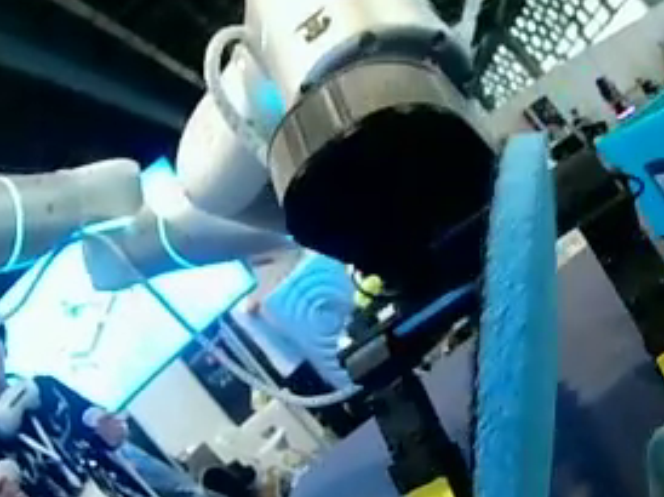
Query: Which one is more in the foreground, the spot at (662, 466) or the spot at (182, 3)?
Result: the spot at (662, 466)
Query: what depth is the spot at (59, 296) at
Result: 1.77 m
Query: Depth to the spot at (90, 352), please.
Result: 1.75 m
